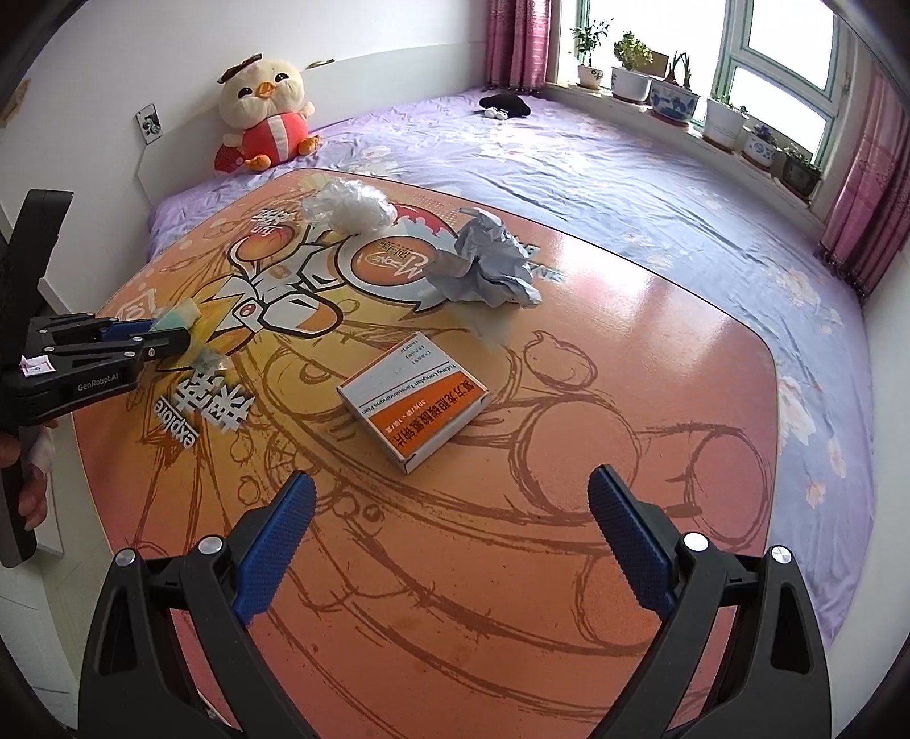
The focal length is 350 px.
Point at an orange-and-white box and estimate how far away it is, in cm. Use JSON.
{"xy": [415, 396], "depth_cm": 15.0}
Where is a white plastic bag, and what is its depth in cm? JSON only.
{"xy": [348, 206], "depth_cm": 23.0}
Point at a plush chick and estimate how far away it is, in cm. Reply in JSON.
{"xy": [263, 103], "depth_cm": 75.1}
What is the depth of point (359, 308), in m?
0.208
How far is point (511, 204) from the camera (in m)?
0.756
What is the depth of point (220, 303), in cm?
21.7
